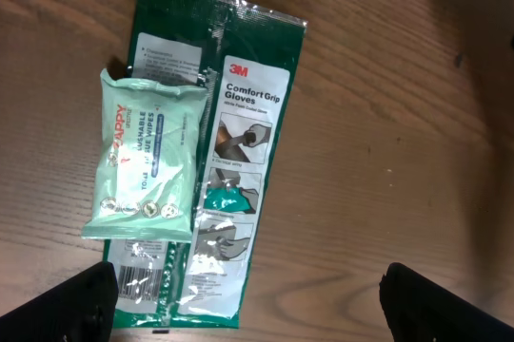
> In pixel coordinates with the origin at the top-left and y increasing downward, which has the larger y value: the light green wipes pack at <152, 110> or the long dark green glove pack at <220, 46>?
the light green wipes pack
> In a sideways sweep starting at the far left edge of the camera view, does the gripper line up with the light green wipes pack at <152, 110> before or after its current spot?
before
